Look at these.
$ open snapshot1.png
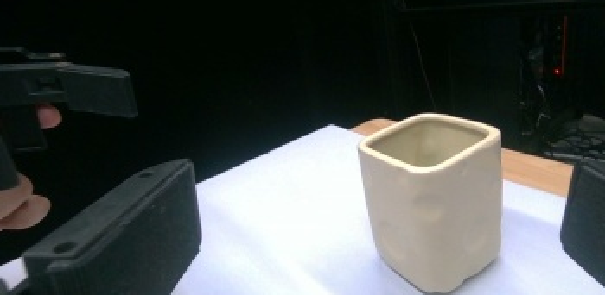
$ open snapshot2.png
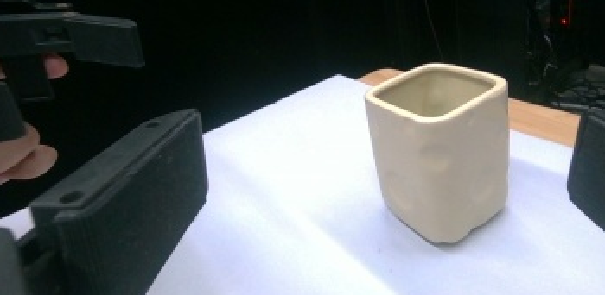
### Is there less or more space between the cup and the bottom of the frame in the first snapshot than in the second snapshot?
Less.

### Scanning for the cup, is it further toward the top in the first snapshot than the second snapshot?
No.

